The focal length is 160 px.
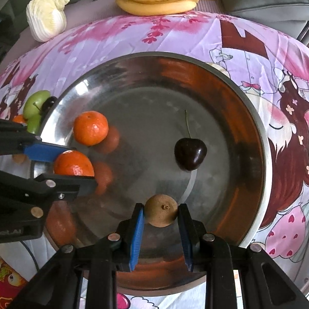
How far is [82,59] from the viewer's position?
20.9cm

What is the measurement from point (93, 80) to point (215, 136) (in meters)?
0.15

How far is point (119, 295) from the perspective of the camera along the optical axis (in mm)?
112

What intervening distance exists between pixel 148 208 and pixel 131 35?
262mm

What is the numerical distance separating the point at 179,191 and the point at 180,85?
0.11 metres

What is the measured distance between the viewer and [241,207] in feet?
0.36

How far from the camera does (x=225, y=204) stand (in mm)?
124

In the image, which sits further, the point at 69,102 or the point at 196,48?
the point at 196,48

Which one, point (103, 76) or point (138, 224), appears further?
point (103, 76)

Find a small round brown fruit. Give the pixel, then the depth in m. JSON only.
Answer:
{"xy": [160, 210], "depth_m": 0.104}

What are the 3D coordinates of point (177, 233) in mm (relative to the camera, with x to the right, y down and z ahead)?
(21, 71, 127)

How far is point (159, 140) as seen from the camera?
0.15 metres

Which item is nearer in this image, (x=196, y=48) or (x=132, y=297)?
(x=132, y=297)

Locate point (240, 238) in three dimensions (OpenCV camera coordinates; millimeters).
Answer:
(65, 62, 93)

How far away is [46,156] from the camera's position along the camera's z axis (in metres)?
0.12

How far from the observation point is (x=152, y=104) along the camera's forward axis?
0.16 m

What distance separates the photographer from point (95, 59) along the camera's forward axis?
20.3 centimetres

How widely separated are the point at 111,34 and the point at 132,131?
0.21 m
